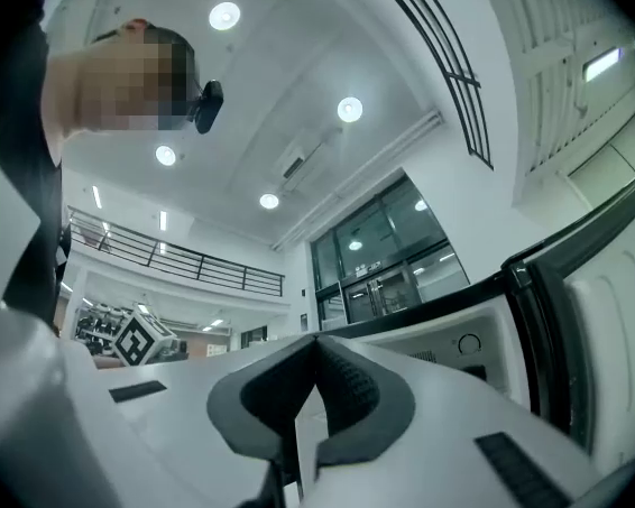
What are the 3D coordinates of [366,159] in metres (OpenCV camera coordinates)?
(1.259, -2.439, 3.960)

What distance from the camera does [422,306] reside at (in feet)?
0.612

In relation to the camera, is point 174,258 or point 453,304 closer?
point 453,304

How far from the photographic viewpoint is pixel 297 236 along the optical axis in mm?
5593

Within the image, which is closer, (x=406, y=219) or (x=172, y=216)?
(x=406, y=219)

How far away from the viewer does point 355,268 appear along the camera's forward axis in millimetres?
4173

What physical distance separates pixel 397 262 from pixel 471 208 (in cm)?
170.2

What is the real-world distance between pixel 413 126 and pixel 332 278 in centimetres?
422.8

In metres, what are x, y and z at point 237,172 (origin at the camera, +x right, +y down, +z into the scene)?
(-2.065, -2.113, 3.880)

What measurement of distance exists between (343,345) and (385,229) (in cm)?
405.1

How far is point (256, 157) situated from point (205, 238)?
287.5 centimetres

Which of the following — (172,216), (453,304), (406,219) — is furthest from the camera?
(172,216)

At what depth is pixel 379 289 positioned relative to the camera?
3483 mm

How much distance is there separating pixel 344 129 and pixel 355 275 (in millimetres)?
3420

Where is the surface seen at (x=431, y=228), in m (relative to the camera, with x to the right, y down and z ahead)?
(2.214, -0.505, 2.914)

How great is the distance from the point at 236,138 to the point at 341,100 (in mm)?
2437

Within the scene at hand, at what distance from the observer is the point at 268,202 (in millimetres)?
4682

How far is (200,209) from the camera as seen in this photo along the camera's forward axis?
4520 millimetres

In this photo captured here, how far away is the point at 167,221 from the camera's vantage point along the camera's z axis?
4003 millimetres

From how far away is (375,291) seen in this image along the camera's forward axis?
354.3 cm

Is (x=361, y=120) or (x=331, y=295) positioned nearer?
(x=361, y=120)

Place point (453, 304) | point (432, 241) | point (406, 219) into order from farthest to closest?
point (406, 219)
point (432, 241)
point (453, 304)

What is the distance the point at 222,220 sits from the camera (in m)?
5.055
